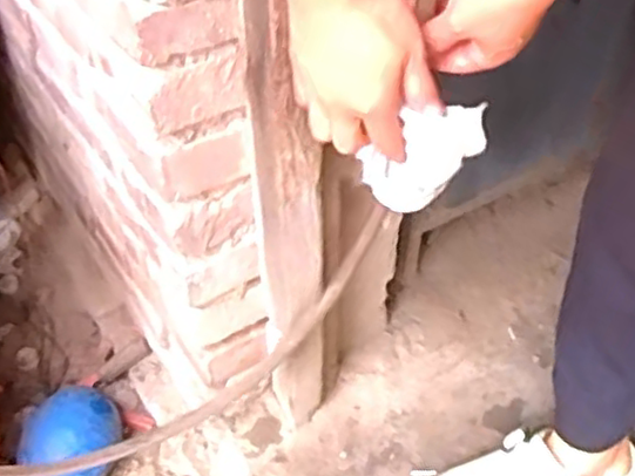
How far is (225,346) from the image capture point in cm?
80.6

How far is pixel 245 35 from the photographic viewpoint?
1.870 feet

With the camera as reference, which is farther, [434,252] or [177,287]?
[434,252]

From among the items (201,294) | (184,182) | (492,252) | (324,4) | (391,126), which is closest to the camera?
(324,4)

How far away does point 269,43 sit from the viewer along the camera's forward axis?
537 mm

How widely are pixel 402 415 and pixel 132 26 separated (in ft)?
1.779

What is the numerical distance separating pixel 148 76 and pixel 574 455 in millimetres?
530

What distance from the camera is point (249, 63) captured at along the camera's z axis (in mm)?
582

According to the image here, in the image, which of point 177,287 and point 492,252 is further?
point 492,252

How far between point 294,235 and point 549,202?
592 millimetres

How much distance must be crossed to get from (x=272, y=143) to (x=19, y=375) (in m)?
0.638

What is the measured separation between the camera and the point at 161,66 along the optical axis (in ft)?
1.832

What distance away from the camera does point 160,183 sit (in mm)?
634

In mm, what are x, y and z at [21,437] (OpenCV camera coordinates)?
(-357, 241, 930)

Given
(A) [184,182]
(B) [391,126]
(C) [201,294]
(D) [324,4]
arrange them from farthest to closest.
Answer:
(C) [201,294], (A) [184,182], (B) [391,126], (D) [324,4]

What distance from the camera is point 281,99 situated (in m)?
0.564

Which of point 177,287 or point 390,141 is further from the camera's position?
point 177,287

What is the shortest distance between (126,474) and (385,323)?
36.4cm

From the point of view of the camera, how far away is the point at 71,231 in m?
1.201

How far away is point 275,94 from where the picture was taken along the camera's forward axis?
0.564 metres

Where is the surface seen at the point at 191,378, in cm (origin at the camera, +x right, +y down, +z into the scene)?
(-13.9, 15.5, 85.3)

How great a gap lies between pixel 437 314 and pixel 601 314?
0.353 metres

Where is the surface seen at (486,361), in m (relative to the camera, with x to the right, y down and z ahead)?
(0.203, 0.149, 0.929)
